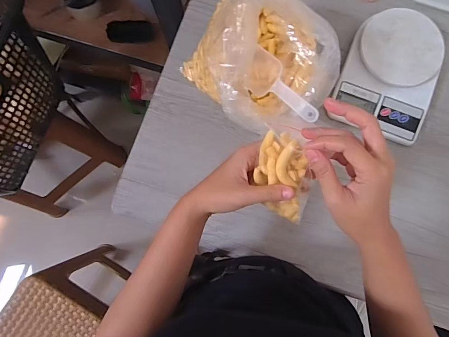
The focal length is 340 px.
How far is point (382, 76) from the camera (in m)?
0.55
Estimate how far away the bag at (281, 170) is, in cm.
34.6
